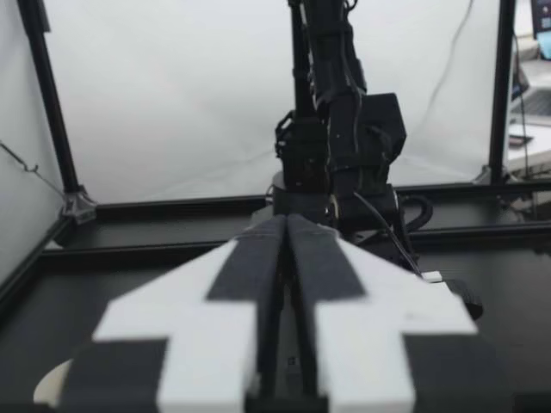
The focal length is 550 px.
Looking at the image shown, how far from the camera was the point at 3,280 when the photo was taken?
27.08 inches

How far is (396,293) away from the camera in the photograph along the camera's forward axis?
7.1 cm

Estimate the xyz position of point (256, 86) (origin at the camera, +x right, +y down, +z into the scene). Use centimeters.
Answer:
(-5.6, -17.8, 83.3)

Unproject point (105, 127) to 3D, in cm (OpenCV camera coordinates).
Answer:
(-29.4, -11.9, 86.2)

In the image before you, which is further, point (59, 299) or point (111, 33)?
point (111, 33)

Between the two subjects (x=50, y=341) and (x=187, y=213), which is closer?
(x=50, y=341)

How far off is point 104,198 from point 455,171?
576 mm

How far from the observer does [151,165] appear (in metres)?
0.886

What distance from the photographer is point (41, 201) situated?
801 millimetres

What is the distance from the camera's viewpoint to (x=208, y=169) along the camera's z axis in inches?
34.93

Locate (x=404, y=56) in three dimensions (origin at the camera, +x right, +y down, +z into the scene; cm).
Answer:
(16.7, -22.1, 82.2)

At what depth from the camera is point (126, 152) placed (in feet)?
2.881

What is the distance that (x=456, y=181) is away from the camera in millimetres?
900

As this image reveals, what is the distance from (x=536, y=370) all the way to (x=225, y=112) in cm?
56.4

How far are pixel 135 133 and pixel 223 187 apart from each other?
0.161 meters

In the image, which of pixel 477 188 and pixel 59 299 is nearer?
pixel 59 299

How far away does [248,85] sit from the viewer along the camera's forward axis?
0.834 m

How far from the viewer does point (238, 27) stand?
80.0cm

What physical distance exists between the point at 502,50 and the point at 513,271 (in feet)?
1.145

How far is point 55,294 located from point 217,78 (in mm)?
383

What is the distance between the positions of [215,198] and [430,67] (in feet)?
1.267
